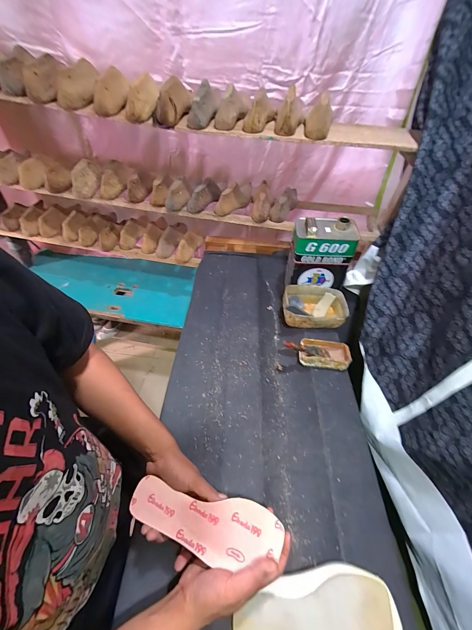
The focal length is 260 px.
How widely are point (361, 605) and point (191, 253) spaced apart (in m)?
0.973

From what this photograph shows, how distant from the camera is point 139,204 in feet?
2.869

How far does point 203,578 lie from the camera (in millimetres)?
339

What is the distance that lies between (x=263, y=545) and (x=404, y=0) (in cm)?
162.3

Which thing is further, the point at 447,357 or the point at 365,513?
the point at 447,357

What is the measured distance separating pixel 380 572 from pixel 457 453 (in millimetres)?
257

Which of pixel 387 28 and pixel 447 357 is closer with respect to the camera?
pixel 447 357

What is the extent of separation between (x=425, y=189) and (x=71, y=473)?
2.960 feet

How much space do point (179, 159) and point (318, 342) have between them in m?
0.987

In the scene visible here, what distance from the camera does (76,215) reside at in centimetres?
106.8

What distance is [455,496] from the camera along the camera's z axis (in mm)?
518

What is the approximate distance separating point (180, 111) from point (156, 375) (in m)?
1.367

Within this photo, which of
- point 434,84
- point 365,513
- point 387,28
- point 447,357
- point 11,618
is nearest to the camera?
point 11,618

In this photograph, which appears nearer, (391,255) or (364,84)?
(391,255)

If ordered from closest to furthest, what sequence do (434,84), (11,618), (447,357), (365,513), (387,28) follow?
(11,618) → (365,513) → (447,357) → (434,84) → (387,28)

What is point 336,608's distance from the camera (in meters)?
0.391

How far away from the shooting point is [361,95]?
1.075 meters

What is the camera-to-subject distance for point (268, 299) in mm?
892

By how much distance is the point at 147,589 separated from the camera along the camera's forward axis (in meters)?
0.403

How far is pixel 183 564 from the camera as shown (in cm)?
37.6

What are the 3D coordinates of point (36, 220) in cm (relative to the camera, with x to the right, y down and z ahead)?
(-81.7, -38.6, 105.0)

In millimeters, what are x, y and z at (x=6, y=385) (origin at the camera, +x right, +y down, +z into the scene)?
(-185, 56, 207)

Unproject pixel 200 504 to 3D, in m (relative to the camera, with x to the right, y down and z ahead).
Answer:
(-0.055, 0.288, 0.390)
